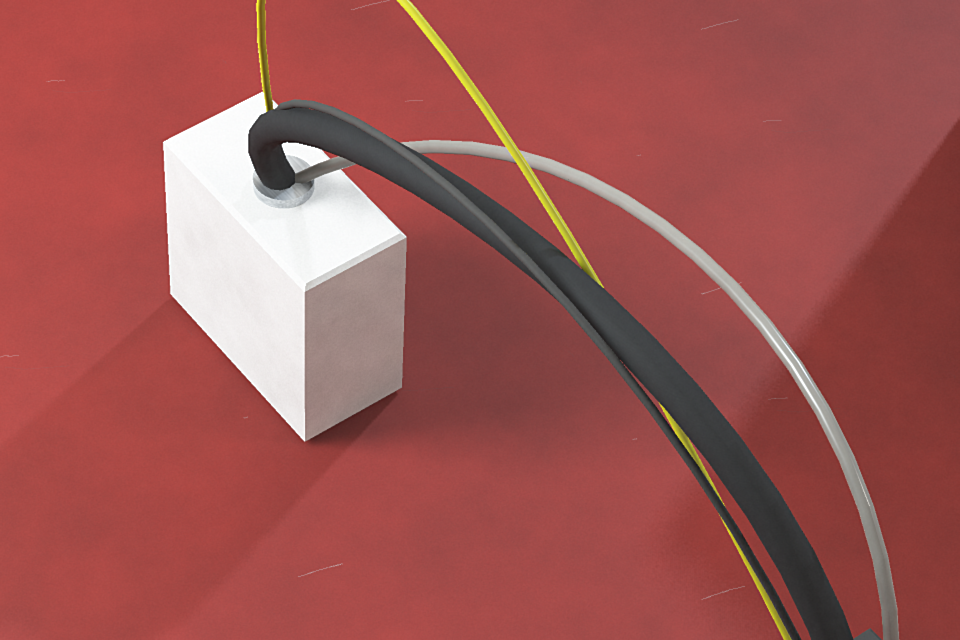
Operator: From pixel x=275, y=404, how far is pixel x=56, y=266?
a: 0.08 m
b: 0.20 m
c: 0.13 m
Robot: c
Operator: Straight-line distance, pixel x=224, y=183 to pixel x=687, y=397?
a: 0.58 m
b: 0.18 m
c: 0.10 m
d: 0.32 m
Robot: d
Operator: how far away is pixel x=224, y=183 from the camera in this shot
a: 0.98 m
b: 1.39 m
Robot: b
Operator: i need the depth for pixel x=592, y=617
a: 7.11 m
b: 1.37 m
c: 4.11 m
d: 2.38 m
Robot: b
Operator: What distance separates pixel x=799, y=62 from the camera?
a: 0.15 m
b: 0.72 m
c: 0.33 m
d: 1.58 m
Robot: d
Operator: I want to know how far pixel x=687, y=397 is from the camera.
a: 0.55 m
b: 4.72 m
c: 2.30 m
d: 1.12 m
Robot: d
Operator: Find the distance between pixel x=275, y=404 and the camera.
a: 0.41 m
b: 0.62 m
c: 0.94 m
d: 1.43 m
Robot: d
